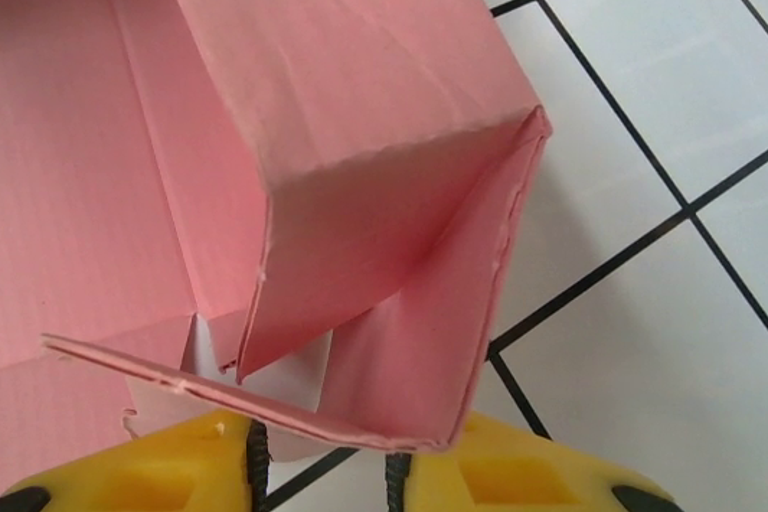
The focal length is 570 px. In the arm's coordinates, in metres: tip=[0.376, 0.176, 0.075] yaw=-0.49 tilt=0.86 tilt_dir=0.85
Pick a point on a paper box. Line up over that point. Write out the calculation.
Paper box: at (231, 95)
Spot straight below the gripper: (264, 434)
Offset right in the picture ≈ -0.021 m
Offset up in the picture ≈ 0.035 m
Picture right, in the arm's axes = (cos(yaw), sin(yaw)) = (cos(-0.49), sin(-0.49)) = (0.882, -0.471)
Picture up, in the arm's axes = (-sin(yaw), cos(yaw)) = (0.471, 0.882)
Move = offset right · picture right + offset up · picture up = -0.021 · (0.882, -0.471) + 0.035 · (0.471, 0.882) = (-0.002, 0.041) m
Target = tip + move = (0.376, 0.176) + (-0.002, 0.041) = (0.374, 0.217) m
Distance to move = √((-0.002)² + 0.041²) = 0.041 m
Lined up already (within 0.02 m)? 0.041 ≥ 0.02, so no
